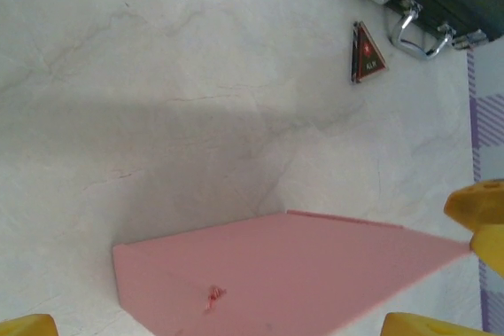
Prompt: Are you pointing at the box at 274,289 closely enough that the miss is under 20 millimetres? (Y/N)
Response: N

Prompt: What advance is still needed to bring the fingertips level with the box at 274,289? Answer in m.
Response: That'd be 0.044 metres.

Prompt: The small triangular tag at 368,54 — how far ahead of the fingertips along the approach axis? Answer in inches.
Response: 13.2 inches forward.

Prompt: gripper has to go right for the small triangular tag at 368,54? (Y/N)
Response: Y

